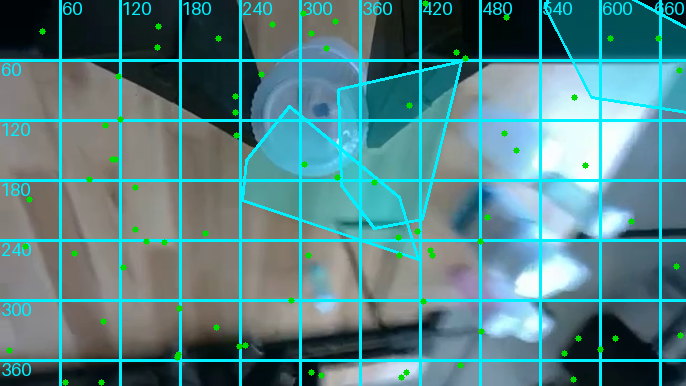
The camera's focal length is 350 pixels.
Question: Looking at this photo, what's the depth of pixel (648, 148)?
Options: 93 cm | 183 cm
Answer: 183 cm

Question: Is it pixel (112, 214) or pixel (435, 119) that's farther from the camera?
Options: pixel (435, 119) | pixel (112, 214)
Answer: pixel (112, 214)

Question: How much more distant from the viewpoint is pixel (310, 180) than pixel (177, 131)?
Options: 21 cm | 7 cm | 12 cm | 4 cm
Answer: 7 cm

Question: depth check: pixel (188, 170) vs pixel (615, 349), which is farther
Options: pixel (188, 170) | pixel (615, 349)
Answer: pixel (615, 349)

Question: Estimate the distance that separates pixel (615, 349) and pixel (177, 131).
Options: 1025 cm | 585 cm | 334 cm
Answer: 334 cm

